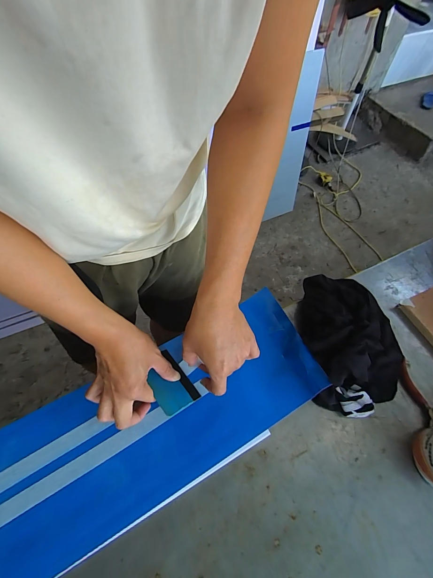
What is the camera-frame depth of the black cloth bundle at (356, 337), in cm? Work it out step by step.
Edge pixels: (322, 274), (356, 417)
True size across the view ≈ 24.4 cm
Size in pixels = √((356 − 322)² + (417 − 274)²) = 147 px
Focal length ≈ 280 px
Depth = focal length × true size ÷ size in pixels = 280 × 24.4 ÷ 147 = 46.5 cm
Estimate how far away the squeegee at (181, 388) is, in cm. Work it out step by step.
Edge pixels: (160, 351), (197, 400)
True size across the view ≈ 9.4 cm
Size in pixels = √((197 − 160)² + (400 − 351)²) = 61 px
Depth = focal length × true size ÷ size in pixels = 280 × 9.4 ÷ 61 = 43.1 cm
